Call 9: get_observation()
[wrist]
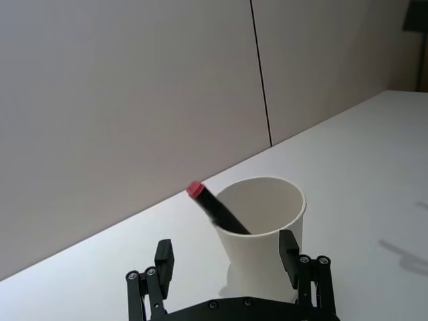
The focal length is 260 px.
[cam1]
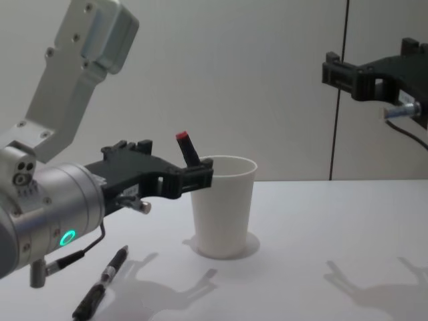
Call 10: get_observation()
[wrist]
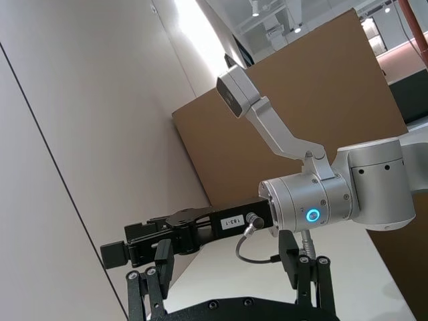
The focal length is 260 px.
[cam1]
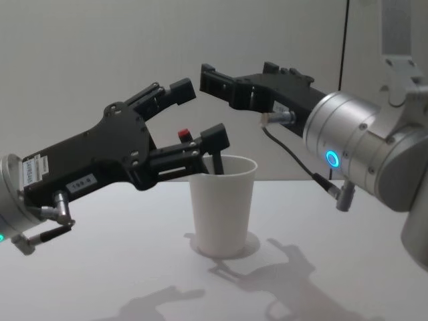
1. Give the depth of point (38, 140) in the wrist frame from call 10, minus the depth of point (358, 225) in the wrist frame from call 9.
0.196 meters
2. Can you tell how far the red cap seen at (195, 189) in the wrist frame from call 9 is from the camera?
0.210 meters
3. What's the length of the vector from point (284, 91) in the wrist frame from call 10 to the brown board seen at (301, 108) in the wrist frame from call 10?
0.079 meters
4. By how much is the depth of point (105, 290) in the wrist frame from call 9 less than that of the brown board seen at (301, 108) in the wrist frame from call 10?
0.544 meters
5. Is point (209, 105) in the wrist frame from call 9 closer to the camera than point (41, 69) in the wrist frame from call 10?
yes
